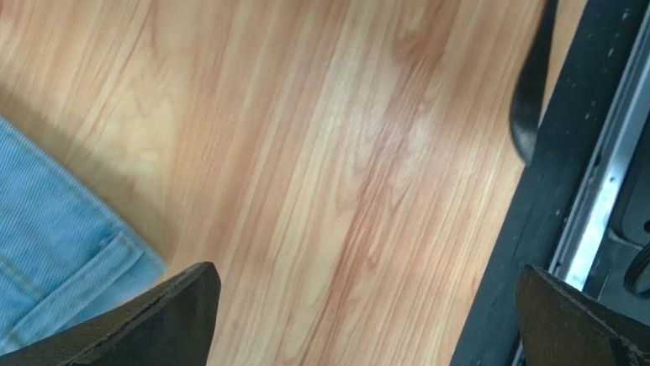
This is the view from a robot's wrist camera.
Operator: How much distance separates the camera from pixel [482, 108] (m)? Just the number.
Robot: 0.259
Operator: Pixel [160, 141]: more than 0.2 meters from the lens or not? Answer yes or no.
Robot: yes
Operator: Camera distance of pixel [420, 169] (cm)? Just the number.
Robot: 25.8
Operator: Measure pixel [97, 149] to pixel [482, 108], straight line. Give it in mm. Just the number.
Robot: 179
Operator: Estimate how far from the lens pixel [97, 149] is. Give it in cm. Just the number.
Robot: 25.6
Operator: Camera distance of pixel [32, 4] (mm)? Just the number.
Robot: 256
